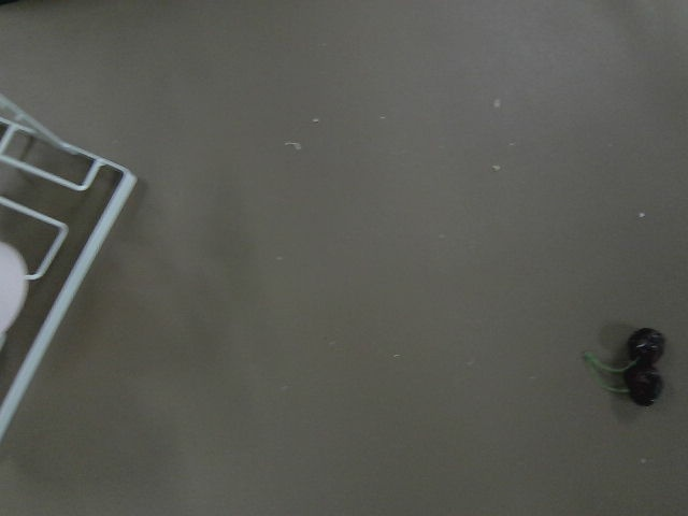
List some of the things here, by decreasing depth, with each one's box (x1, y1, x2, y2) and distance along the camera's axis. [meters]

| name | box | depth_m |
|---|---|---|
| white wire dish rack | [0, 95, 137, 440] | 0.357 |
| dark red cherry | [627, 328, 665, 366] | 0.351 |
| dark red cherry | [624, 364, 663, 406] | 0.348 |

